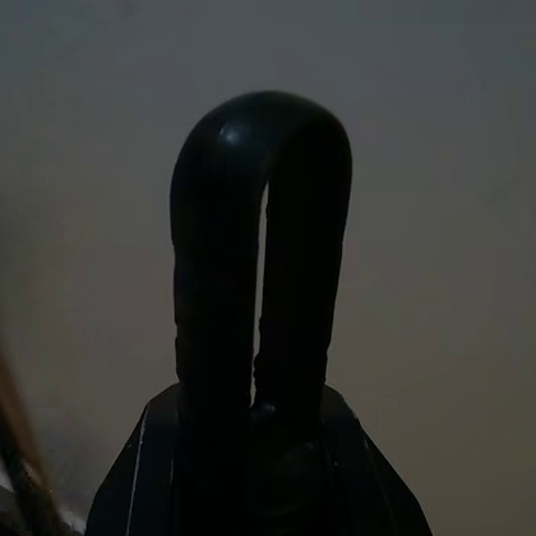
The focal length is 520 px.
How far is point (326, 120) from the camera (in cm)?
6.2
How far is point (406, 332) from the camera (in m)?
0.335
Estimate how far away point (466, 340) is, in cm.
32.2
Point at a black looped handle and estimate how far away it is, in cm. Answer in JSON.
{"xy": [216, 313], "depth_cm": 6.3}
